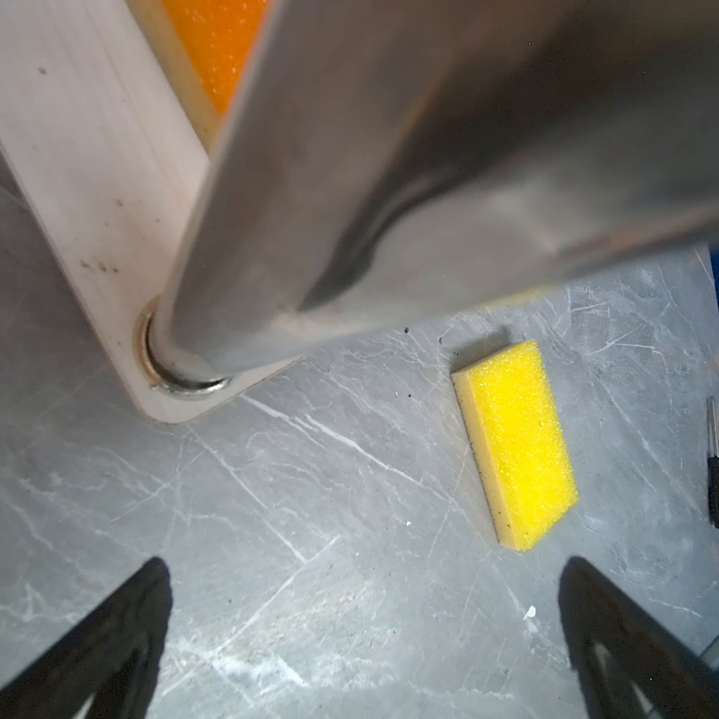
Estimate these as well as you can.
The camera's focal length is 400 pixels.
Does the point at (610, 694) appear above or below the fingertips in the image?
The point at (610, 694) appears below the fingertips in the image.
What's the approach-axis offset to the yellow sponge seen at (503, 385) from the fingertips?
Around 17.5 centimeters forward.
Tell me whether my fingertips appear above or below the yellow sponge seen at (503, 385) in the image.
In the image, the fingertips are below the yellow sponge seen at (503, 385).
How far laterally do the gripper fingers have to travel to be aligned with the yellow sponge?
9.2 centimeters right or so.
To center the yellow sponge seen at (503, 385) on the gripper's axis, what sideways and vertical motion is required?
The gripper should go 9.2 centimeters right and 5.5 centimeters down.
